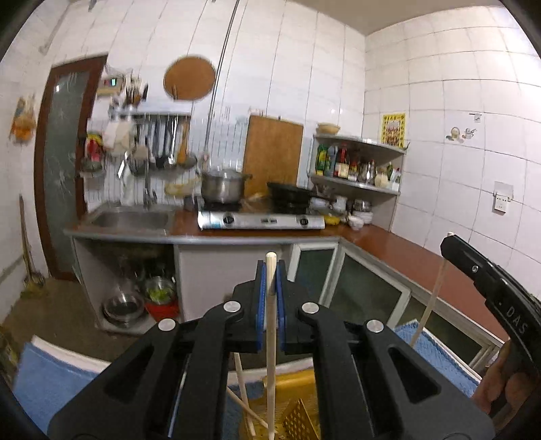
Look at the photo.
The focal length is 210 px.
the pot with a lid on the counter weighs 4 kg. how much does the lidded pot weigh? the lidded pot weighs 4 kg.
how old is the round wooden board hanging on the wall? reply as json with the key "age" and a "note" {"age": null, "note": "can't tell its age from a photo"}
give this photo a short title tall candles in front of a kitchen
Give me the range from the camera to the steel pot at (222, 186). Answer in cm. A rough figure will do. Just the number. 106
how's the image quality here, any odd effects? there's a ghostly overlay of candles and dark shapes across the kitchen, as if two pictures were blended together.
